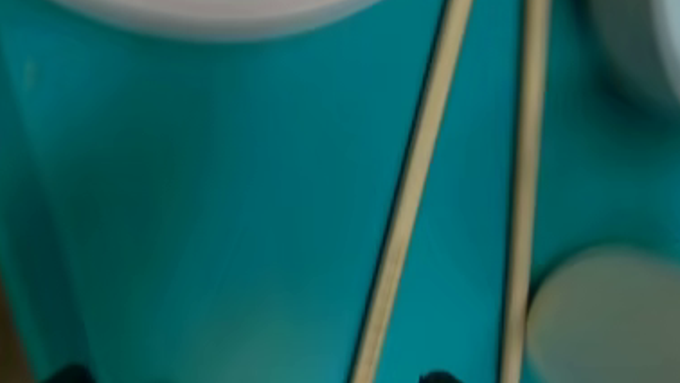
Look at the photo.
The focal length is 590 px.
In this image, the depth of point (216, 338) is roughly 20.1 centimeters.
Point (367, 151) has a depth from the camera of 19.7 centimeters.
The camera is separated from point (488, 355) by 22.8 centimeters.
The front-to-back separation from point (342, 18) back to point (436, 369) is 4.0 centimeters.
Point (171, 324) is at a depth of 19.6 centimeters.
